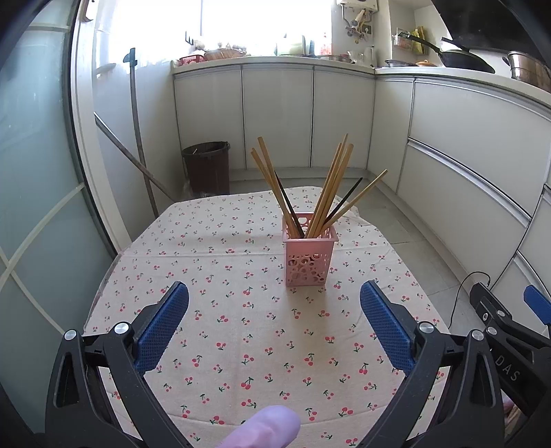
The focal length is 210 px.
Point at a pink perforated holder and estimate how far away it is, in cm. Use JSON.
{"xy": [307, 255], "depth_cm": 30.3}
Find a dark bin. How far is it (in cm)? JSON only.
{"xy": [207, 164], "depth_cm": 96.1}
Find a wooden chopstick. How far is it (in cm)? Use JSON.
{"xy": [339, 213], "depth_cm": 29.3}
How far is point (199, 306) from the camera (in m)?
0.31
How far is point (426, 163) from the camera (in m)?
0.74
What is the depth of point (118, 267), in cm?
36.4
